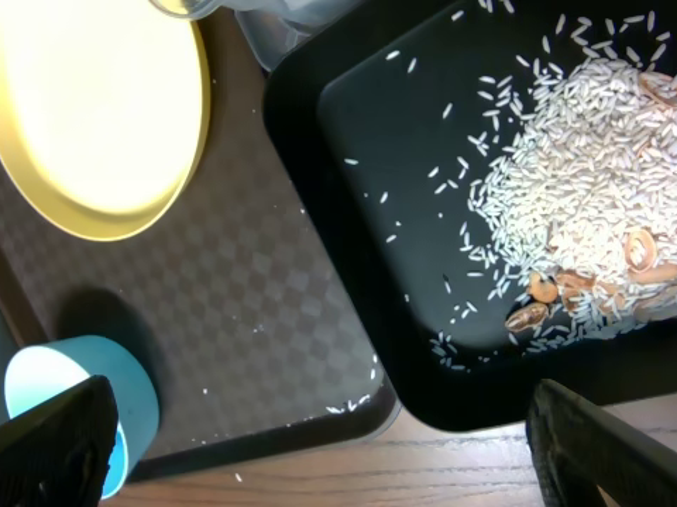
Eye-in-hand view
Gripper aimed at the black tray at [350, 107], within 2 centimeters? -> no
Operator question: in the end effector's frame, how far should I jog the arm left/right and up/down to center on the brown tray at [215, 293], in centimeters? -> In the tool frame, pointing the fingers straight at the brown tray at [215, 293] calls for a shift of 6.6 centimeters left and 7.6 centimeters down.
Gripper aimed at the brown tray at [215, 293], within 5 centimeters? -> no
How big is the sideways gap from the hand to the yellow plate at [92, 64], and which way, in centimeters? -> 14.3 centimeters left or so.
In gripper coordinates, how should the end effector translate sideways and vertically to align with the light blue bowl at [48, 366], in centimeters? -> Move the gripper 18.8 centimeters left and 13.4 centimeters down.
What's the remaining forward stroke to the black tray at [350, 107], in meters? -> 0.169 meters in the pointing direction.
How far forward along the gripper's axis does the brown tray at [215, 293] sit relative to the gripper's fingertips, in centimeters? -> Around 18.5 centimeters to go.
